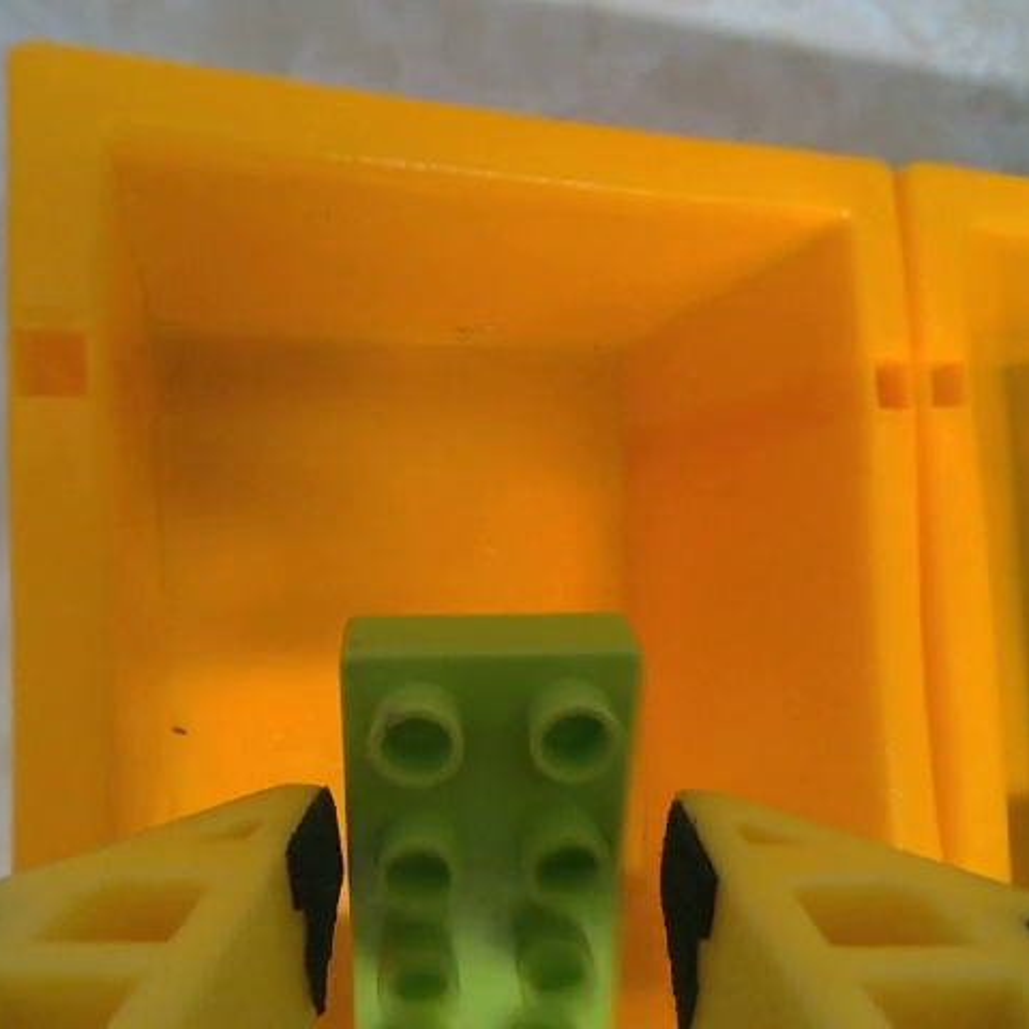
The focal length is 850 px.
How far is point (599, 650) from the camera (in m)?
0.086
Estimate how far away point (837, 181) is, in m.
0.124
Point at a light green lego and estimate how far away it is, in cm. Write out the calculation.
Location: (491, 794)
Edges: (346, 821), (622, 821)
Size in pixels = 622 - 346 = 276 px
Physical size ≈ 3.0 cm
Depth = focal length × physical size / size in pixels = 850 × 3.0 / 276 = 9.2 cm
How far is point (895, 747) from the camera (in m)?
0.120
